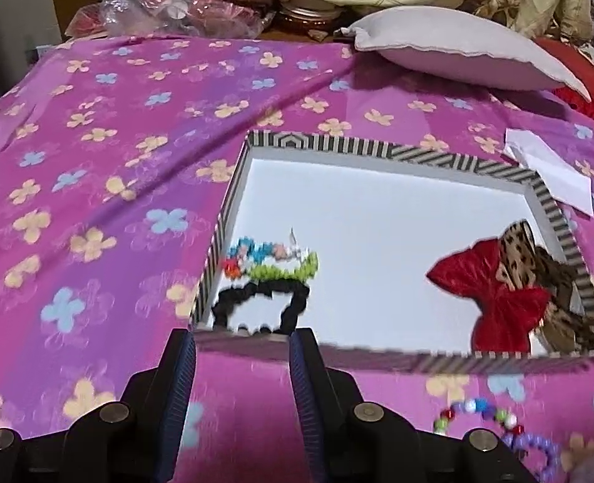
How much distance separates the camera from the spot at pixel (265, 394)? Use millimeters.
240 millimeters or so.
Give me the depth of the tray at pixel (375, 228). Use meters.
0.35 meters, roughly.
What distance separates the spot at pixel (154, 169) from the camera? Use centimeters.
36 centimeters from the camera.
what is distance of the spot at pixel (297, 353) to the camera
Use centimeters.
Estimated at 11 centimeters.
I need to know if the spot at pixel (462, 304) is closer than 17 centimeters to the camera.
no
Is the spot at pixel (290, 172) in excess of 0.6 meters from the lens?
no
